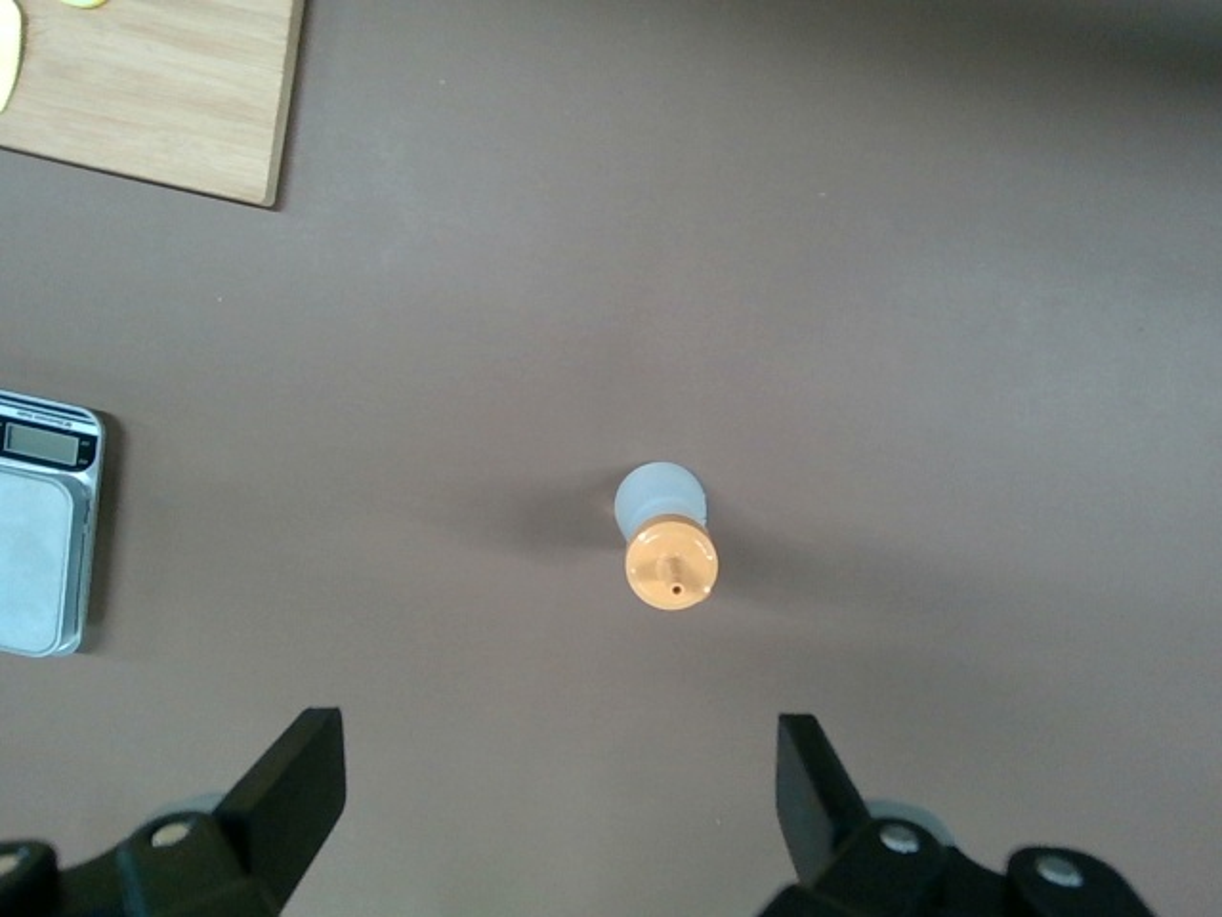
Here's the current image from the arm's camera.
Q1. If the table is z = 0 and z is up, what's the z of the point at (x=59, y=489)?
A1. 3.5 centimetres

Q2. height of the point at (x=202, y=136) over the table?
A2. 1.5 centimetres

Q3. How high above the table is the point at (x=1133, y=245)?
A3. 0.0 centimetres

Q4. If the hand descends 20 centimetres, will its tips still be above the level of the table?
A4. Yes

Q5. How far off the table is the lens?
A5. 57.0 centimetres

